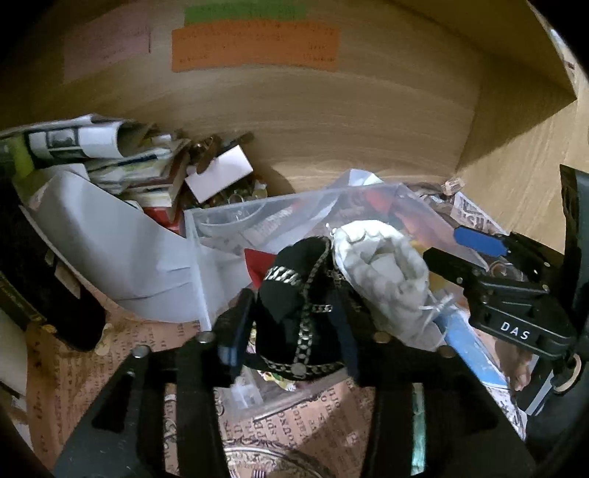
### Tell me the distance from the camera to the point seen at (298, 302). I need it in centimetres. A rough figure will do.
12 cm or so.

### Find the depth of the spot at (112, 181). I need it in centimetres. A rough figure will do.
Roughly 14 cm.

### Compare the spot at (382, 192) with the spot at (132, 398): which one is closer to the camera?
The spot at (132, 398), it seems.

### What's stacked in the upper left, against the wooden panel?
a pile of papers and magazines

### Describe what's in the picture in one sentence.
A clear plastic bin holding a black item with chains and a bundled white item sits on a newsprint-patterned surface, with papers piled to the left and black gripper hardware in the foreground.

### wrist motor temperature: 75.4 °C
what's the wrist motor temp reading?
75.4 °C

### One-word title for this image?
Clutter

